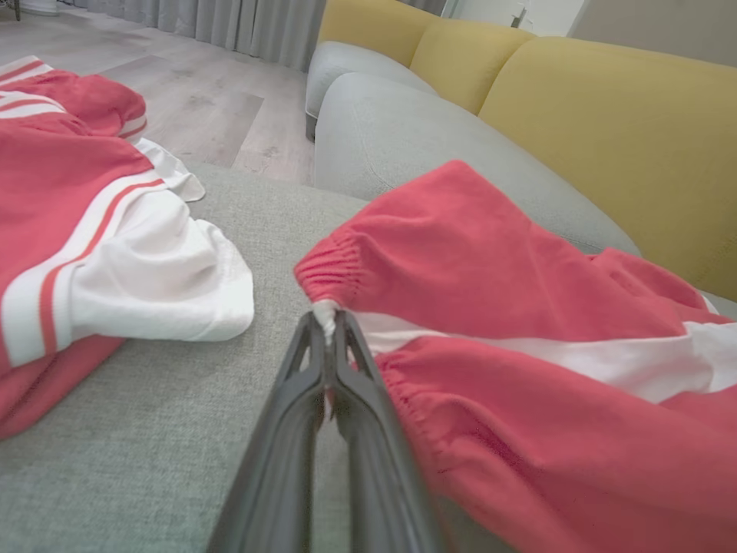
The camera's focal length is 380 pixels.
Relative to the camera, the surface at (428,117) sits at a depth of 93.7 centimeters.
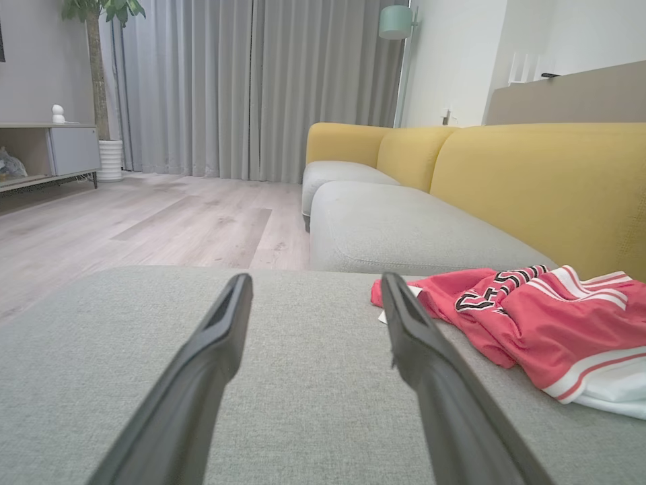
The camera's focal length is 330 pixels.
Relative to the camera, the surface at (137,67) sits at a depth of 328.3 centimeters.
